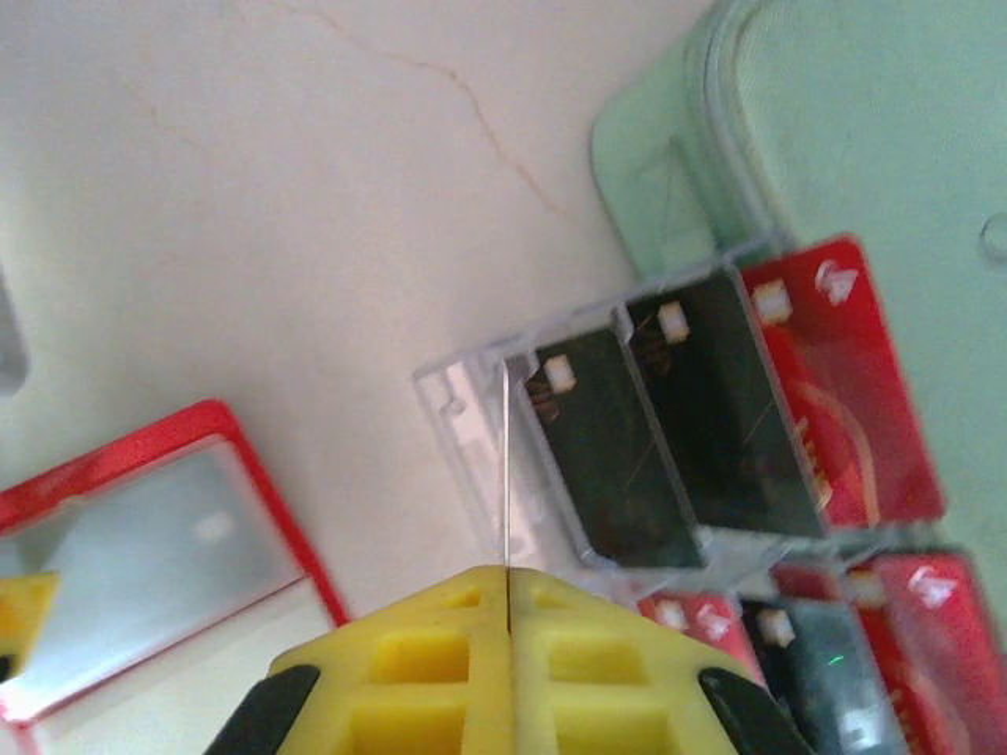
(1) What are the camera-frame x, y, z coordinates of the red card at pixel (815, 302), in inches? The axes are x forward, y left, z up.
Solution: [6.9, -3.6, 0.8]
